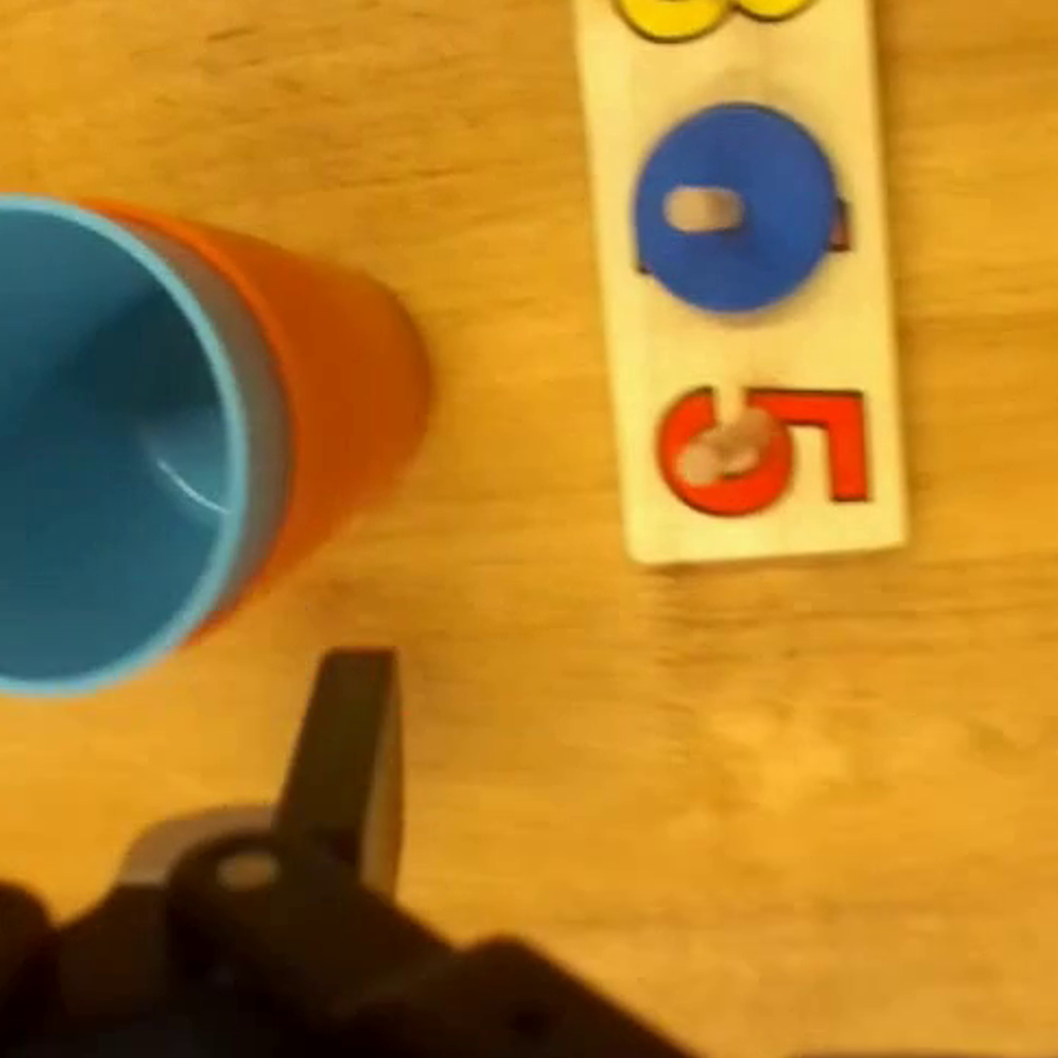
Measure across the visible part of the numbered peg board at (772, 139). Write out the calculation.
Physical size ≈ 5.4 cm
Opposite edges: (590, 154), (877, 131)
Size in pixels = √((877 - 590)² + (154 - 131)²) = 288 px
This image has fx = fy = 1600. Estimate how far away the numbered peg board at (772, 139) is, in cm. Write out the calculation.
Distance from the camera = focal length · physical size / size in pixels = 1600 · 5.4 / 288 = 30.0 cm
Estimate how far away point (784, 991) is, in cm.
34.1
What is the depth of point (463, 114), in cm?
32.3
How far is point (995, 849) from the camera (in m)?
0.322
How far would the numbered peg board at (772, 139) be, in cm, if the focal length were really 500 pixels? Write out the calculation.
Distance from the camera = focal length · physical size / size in pixels = 500 · 5.4 / 288 = 9.4 cm
